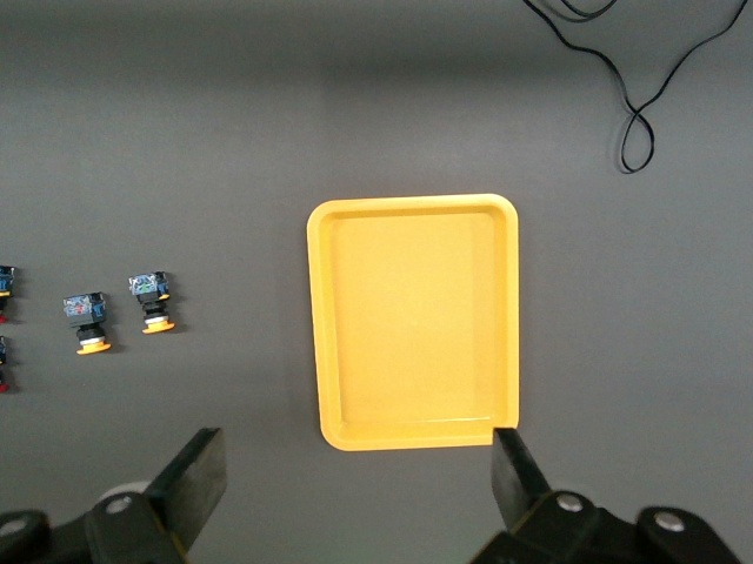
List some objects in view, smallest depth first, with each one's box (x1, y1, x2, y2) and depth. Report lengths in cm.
1. small black yellow toy: [129, 271, 175, 334], 58.7 cm
2. small black yellow toy: [64, 293, 111, 355], 59.3 cm
3. small black yellow toy: [0, 266, 15, 323], 60.7 cm
4. yellow plastic tray: [307, 195, 519, 450], 60.9 cm

